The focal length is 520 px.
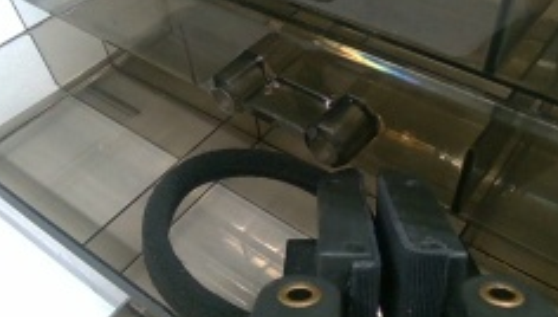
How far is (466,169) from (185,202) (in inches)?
3.47

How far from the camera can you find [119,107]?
0.18m

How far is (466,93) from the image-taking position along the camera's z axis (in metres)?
0.08

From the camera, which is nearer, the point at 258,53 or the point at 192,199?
the point at 258,53

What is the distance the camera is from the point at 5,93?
170mm

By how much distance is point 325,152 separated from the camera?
3.80 inches

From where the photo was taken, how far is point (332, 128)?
9.5 centimetres

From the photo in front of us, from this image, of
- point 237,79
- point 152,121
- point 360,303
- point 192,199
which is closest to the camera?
point 360,303

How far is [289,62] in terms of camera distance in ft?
0.34

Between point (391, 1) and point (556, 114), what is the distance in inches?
1.16

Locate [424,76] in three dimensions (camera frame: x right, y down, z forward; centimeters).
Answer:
(2.4, -1.3, 8.3)

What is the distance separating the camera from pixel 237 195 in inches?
6.05

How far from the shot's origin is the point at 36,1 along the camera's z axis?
0.16 m

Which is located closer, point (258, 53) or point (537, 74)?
point (537, 74)

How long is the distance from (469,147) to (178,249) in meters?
0.09

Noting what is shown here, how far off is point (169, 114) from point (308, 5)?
0.10 meters

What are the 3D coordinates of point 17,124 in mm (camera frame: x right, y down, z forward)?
(-87, -11, 177)
